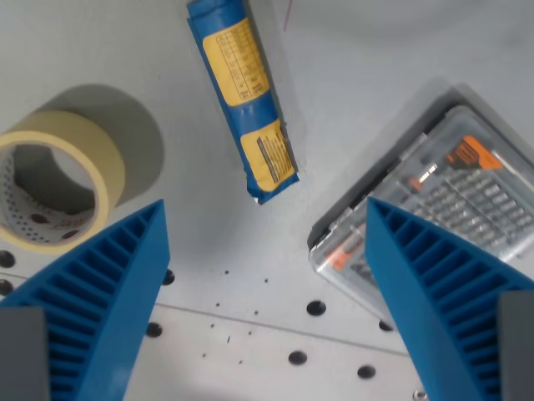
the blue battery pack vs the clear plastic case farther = The clear plastic case.
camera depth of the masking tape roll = 38 centimetres.
